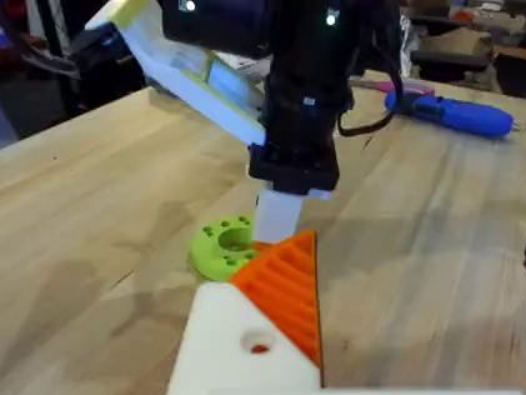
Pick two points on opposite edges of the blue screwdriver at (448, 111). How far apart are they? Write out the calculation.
Real size ≈ 17.9 cm
Edge pixels: (402, 101), (513, 127)
Size in pixels = √((513 − 402)² + (127 − 101)²) = 114 px
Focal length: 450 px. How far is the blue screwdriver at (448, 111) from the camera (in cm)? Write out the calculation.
Distance = focal length × real size ÷ size in pixels = 450 × 17.9 ÷ 114 = 70.7 cm
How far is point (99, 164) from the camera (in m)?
0.587
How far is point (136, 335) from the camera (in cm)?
36.6
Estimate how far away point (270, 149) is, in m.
0.325
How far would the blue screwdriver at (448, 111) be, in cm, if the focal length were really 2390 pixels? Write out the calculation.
Distance = focal length × real size ÷ size in pixels = 2390 × 17.9 ÷ 114 = 375.3 cm
